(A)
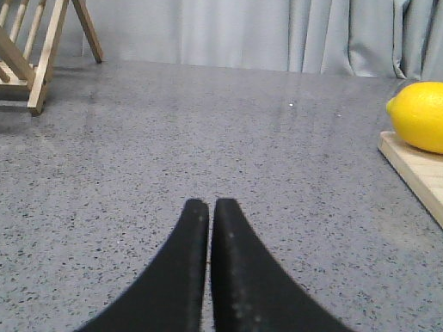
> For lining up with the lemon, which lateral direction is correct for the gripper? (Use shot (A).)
right
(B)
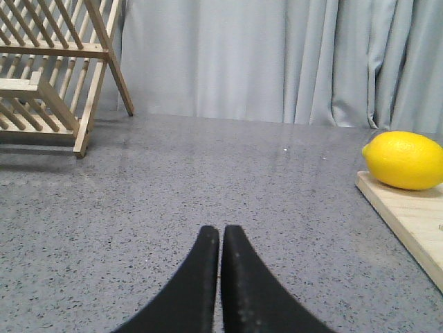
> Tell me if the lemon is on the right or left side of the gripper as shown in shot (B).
right
